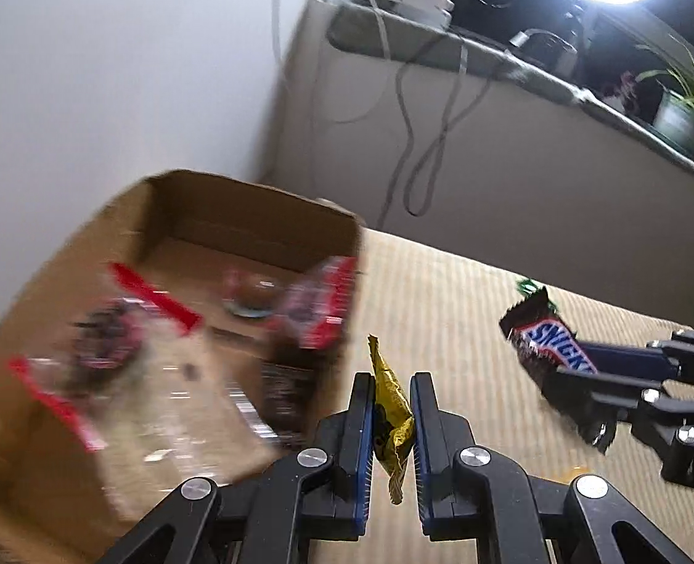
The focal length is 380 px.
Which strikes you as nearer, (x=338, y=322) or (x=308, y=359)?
(x=338, y=322)

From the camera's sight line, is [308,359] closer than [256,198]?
Yes

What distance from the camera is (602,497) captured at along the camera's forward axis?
0.178 feet

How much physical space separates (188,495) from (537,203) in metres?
0.690

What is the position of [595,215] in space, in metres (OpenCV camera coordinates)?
(0.467, -0.129, 0.599)

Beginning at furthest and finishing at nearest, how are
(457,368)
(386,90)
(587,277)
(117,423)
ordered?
(587,277) → (386,90) → (457,368) → (117,423)

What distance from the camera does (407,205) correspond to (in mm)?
670

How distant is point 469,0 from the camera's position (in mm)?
1287

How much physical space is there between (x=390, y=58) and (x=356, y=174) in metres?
0.216

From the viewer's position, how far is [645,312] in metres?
0.713

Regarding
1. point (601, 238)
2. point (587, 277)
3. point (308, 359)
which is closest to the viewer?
point (308, 359)

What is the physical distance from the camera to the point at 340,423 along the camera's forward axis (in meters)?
0.096

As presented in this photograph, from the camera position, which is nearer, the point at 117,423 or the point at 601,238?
the point at 117,423

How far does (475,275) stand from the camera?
0.342m

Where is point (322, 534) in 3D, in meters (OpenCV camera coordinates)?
(-0.007, 0.053, 0.067)

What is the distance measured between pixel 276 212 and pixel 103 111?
152 mm

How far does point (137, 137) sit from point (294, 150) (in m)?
0.413

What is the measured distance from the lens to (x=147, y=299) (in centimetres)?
15.5

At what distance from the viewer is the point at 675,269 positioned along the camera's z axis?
0.624 meters

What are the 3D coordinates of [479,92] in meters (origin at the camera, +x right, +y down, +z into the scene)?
(0.202, -0.302, 0.518)

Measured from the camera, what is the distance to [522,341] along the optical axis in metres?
0.148

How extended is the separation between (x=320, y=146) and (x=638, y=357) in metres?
0.597

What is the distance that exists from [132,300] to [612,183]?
73.1 centimetres
